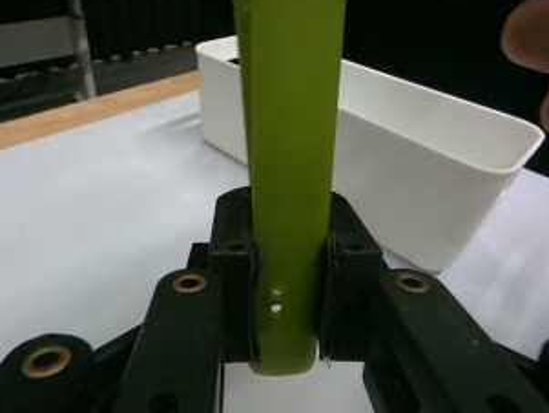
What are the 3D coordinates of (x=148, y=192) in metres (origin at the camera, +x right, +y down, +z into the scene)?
(-0.108, -0.012, 0.333)

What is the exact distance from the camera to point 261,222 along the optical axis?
0.271 feet

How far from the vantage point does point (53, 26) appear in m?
1.50

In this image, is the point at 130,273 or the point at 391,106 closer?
the point at 130,273

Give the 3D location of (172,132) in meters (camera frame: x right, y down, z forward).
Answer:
(-0.111, -0.080, 0.420)

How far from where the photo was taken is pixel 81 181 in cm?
33.4

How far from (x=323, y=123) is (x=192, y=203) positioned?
26.5 cm

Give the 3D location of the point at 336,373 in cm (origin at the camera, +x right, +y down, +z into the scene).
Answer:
(3.5, 9.4, 22.6)

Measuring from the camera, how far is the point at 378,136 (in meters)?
0.27

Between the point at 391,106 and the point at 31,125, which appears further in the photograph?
the point at 31,125

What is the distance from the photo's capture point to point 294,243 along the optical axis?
0.277ft

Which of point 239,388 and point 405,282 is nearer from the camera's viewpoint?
point 405,282

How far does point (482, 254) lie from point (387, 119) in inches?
5.39

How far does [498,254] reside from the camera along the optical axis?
32.7 centimetres

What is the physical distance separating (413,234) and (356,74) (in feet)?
0.52

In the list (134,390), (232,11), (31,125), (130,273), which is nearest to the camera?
(134,390)

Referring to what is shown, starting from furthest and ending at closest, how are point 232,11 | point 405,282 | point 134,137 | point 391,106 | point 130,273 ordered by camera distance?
point 232,11, point 134,137, point 391,106, point 130,273, point 405,282

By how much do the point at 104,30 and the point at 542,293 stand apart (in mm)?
2364

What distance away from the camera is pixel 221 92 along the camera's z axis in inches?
13.84

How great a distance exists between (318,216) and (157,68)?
2.46 m

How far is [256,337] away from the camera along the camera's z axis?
0.278 ft

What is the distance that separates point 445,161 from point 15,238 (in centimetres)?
29.5

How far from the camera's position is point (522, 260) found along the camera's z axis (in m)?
0.33
